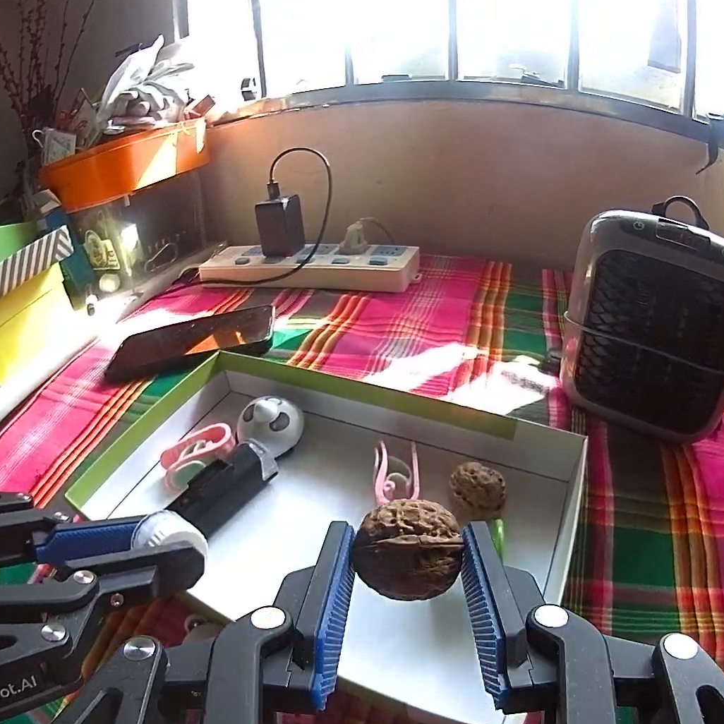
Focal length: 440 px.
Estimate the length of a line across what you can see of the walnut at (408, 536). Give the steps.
Real size ~ 2.7 cm
Endpoints: (404, 600), (411, 500)
Apparent size = sqrt((411 - 404)**2 + (600 - 500)**2) = 100 px
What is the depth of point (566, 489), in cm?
22.0
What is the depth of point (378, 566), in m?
0.108
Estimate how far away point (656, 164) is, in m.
0.356
